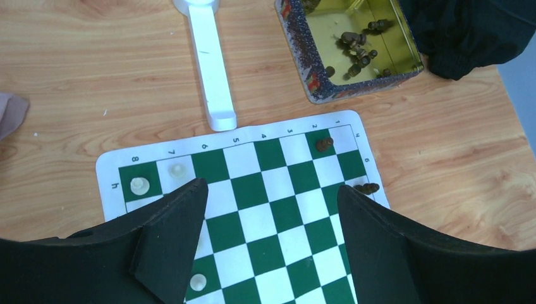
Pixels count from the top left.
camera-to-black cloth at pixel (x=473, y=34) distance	16 inches
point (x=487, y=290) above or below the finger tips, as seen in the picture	Below
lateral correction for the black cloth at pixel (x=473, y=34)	Right
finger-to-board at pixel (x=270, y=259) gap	7 inches
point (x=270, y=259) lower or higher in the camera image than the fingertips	Lower
